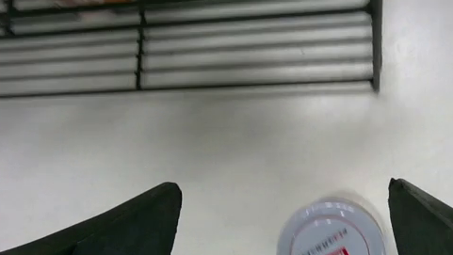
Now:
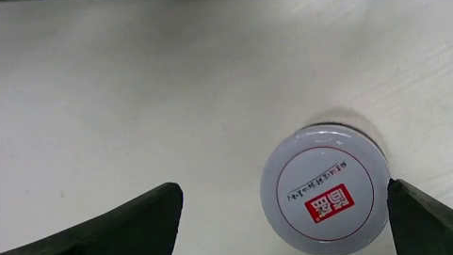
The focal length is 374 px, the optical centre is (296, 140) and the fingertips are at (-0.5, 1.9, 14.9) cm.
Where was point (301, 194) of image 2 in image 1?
out of view
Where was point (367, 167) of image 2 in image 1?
[365, 235]
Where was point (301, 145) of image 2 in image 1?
[311, 215]
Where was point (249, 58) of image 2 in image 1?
[269, 147]
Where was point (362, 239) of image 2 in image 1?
out of view
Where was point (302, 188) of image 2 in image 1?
[311, 251]
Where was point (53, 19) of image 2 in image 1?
[113, 110]
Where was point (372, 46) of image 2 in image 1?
[371, 141]
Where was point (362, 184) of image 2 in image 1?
[360, 250]
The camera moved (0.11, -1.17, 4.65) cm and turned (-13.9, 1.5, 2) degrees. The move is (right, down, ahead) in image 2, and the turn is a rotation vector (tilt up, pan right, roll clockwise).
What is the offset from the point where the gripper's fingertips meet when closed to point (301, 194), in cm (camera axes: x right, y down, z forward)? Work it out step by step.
Match in image 1: out of view, so can't triangulate
Depth ≈ 16.6 cm
Right of the camera = (x − centre x) × depth / focal length = (301 − 296) × 16.6 / 374 = 0.2 cm
Down from the camera = (y − centre y) × depth / focal length = (194 − 140) × 16.6 / 374 = 2.4 cm
Offset = (right, down, depth) − fingertips = (0.2, 2.4, 16.6) − (-0.5, 1.9, 14.9) = (0.7, 0.5, 1.7) cm
Between the fingers? maybe
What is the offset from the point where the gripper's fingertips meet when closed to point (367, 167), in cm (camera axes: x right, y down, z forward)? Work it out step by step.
Match in image 1: (365, 235)
Lens distortion: small
Corrected for the turn = (365, 235) rotated by (13.9, -1.5, -2) degrees = (355, 140)
Shift in y = 140 − 167 = -27 px
Pixels from centre = 140 − 140 = 0 px
Depth = (focal length × move down − pixels from centre × move ahead) / shift = (374 × (-1.17) − 0 × 4.65) / (-27) = (-437.58 − 0) / (-27) = -437.58 / (-27) = 16.2 cm
Right of the camera = (x − centre x) × depth / focal length = (367 − 296) × 16.2 / 374 = 3.1 cm
Down from the camera = (y − centre y) × depth / focal length = (167 − 140) × 16.2 / 374 = 1.2 cm
Offset = (right, down, depth) − fingertips = (3.1, 1.2, 16.2) − (-0.5, 1.9, 14.9) = (3.6, -0.7, 1.3) cm
Between the fingers? maybe
